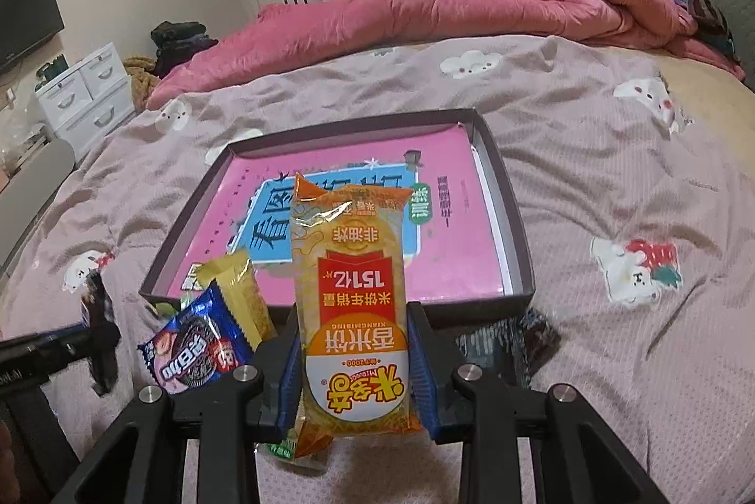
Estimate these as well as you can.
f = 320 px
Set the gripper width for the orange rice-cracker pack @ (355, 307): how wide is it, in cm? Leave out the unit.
3.5
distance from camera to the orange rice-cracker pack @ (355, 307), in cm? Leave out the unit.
10.0
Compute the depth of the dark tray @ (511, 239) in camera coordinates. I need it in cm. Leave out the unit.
21.2
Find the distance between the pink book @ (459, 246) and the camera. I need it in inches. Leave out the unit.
9.1
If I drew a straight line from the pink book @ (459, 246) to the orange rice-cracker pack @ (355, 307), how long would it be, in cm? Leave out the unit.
15.1
